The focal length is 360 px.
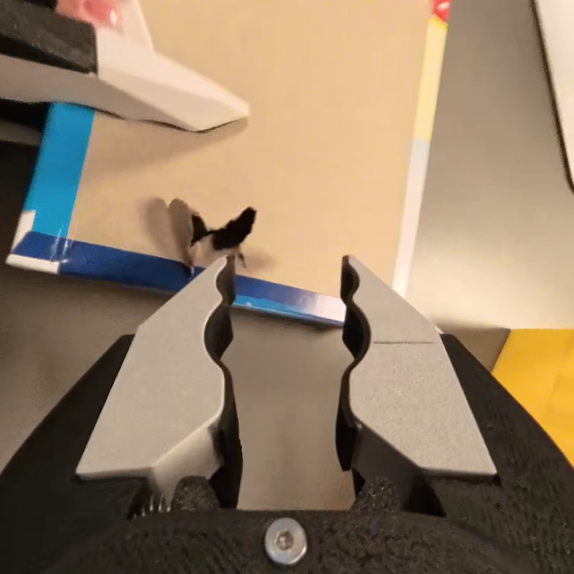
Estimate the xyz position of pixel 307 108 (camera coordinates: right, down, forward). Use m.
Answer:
(0.010, -0.085, 0.172)

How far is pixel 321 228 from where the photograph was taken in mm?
178

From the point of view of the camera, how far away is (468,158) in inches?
10.90

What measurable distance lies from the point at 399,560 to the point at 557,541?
0.085 feet

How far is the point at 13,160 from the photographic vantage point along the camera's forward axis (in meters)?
0.169

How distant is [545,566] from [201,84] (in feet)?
0.524

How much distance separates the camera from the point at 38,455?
0.065 m

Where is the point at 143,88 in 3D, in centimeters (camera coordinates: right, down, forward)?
(-4.8, -6.7, 12.2)

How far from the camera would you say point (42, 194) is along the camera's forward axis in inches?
4.84

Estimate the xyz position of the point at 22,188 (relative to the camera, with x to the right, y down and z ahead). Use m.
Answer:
(-0.124, -0.047, 0.171)

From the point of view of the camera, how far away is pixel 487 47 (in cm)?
28.5

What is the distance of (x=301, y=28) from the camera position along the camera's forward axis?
6.64 inches

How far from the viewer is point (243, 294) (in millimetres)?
159

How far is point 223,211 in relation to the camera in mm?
155
